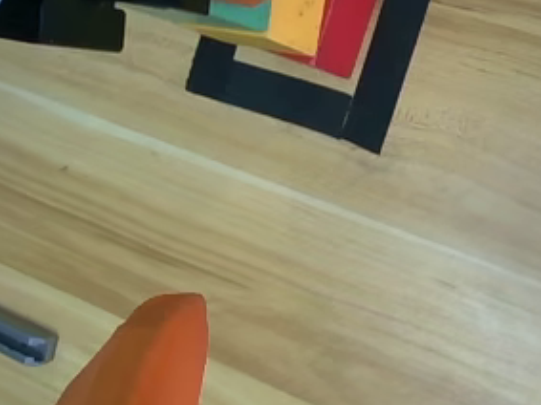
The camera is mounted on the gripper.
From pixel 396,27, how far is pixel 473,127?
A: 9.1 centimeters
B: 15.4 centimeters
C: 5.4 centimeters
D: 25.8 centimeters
C
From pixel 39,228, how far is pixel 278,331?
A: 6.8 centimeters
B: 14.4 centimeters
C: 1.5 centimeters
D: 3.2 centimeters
B
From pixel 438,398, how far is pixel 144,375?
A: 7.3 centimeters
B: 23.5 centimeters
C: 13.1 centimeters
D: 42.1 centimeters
B
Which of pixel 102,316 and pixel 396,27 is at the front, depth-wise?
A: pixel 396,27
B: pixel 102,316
A
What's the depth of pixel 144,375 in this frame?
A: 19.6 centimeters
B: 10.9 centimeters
B
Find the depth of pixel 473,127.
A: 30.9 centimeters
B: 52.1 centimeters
A
